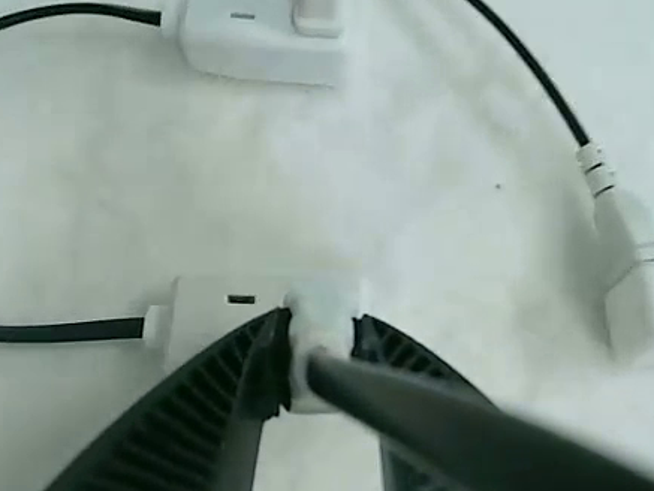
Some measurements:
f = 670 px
the white outlet socket at (211, 318) depth (mm): 165
camera depth of the spot at pixel (617, 202) (mm): 182
the spot at pixel (421, 18) vs the spot at pixel (23, 306) nearer: spot at pixel (23, 306)
viewer distance to the spot at pixel (376, 277) (mm): 189
shallower of the spot at pixel (612, 364) and the spot at pixel (606, 83): spot at pixel (612, 364)
